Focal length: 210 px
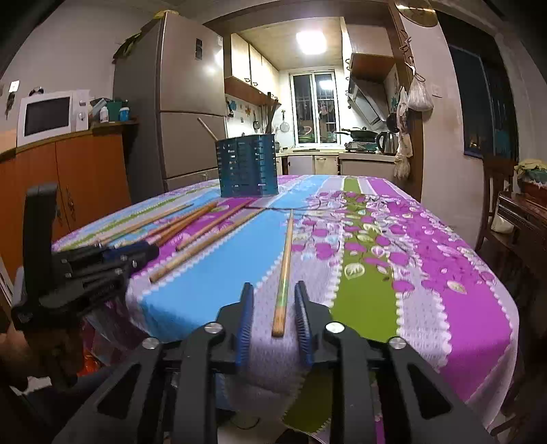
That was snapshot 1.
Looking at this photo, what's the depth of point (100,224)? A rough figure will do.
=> It's 0.40 metres away.
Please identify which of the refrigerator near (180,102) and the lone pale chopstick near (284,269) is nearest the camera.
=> The lone pale chopstick is nearer the lens.
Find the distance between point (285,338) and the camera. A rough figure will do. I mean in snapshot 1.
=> Estimated at 0.11 metres.
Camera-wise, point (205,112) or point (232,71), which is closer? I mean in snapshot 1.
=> The closer one is point (205,112).
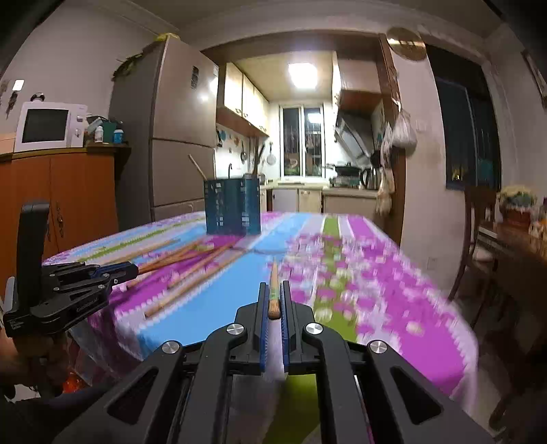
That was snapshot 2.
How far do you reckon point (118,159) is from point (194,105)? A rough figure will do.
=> They're about 0.57 metres apart.
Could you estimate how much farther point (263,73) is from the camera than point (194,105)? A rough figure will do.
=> 1.10 metres.
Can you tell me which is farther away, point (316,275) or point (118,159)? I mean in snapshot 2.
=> Point (118,159) is farther.
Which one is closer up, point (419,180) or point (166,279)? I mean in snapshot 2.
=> point (166,279)
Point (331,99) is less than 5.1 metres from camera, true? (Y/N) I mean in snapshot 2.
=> Y
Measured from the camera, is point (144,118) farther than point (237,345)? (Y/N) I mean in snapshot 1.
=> Y
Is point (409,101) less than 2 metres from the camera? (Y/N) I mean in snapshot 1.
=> Y
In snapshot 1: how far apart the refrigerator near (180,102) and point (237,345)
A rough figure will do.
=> It comes to 1.19 metres.
